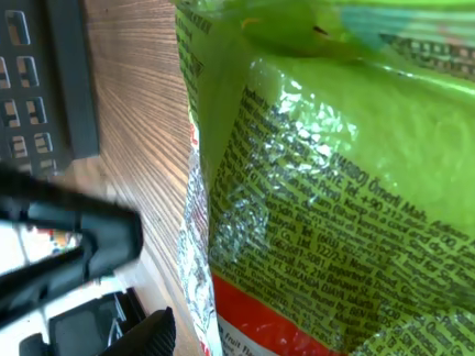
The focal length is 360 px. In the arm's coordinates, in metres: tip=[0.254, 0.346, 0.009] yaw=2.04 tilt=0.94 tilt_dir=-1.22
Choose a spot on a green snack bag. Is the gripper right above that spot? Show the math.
Green snack bag: at (404, 240)
Spot straight below the gripper: (271, 327)
Gap right in the image ≈ 0.027 m
Gap up in the image ≈ 0.032 m
Image right, in the arm's axes = (cos(yaw), sin(yaw)) = (cos(2.04), sin(2.04)) = (-0.452, 0.892)
Image up, in the arm's axes = (-sin(yaw), cos(yaw)) = (-0.892, -0.452)
Move = gap right × image right + gap up × image up = 0.027 × (-0.452, 0.892) + 0.032 × (-0.892, -0.452) = (-0.041, 0.010) m
New position = tip + move = (0.254, 0.346) + (-0.041, 0.010) = (0.213, 0.356) m
Length of the move = √((-0.041)² + 0.010²) = 0.042 m
Lined up (within 0.02 m)? 0.042 ≥ 0.02, so no
